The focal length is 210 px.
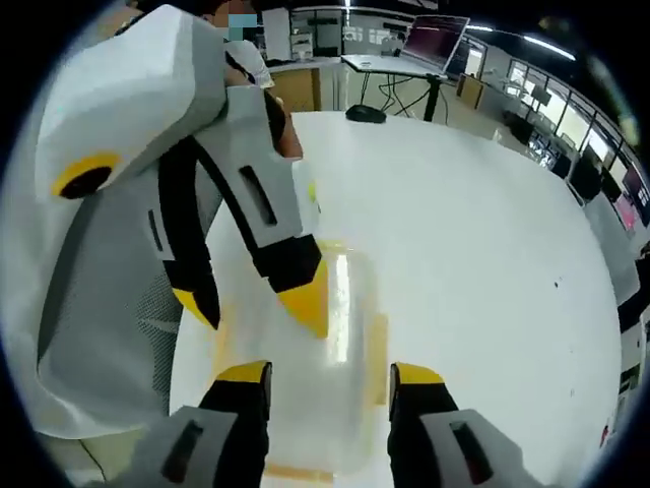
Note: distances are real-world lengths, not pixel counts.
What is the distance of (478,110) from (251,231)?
4.875 metres

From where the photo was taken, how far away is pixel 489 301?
8.31 inches

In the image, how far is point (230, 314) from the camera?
21.7 centimetres

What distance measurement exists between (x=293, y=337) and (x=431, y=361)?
14.6 centimetres

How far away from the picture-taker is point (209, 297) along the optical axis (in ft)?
0.425

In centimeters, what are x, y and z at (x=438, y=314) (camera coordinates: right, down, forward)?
(12.4, 6.3, 20.9)

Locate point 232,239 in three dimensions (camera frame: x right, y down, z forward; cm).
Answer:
(-12.7, -2.5, 26.9)

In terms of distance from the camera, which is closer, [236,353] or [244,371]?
[244,371]

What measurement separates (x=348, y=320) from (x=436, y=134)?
0.503 m

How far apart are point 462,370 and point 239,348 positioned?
242mm

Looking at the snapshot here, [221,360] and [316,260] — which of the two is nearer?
[316,260]

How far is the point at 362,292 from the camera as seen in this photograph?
22.7 cm

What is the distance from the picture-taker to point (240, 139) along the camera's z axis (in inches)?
2.69

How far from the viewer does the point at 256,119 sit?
6.6cm

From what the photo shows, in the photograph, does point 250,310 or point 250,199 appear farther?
point 250,310

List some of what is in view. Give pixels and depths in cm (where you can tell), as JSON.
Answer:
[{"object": "container", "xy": [350, 391], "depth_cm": 17.5}, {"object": "mouse", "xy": [366, 114], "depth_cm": 43.3}, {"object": "laptop", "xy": [437, 31]}]

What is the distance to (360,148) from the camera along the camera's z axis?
1.218ft

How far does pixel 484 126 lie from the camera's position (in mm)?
2182
